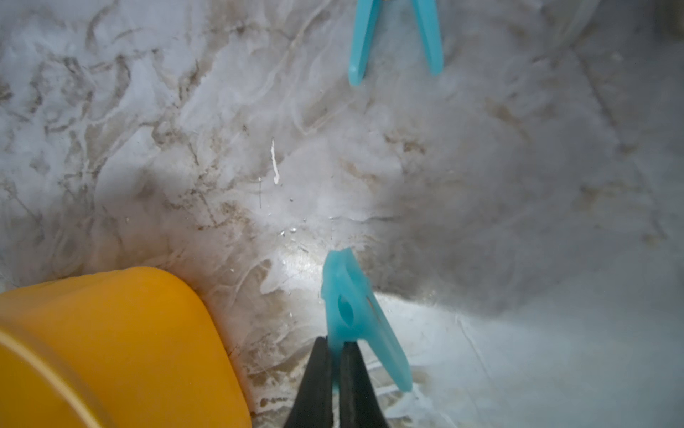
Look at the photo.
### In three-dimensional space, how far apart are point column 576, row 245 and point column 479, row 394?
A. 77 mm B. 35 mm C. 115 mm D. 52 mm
A

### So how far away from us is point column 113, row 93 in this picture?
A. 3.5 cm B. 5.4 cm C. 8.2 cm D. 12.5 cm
D

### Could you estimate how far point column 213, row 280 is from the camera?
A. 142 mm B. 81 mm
A

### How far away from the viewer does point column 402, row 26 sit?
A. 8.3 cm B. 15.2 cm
A

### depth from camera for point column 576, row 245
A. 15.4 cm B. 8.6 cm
B

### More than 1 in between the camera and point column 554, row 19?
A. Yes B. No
A

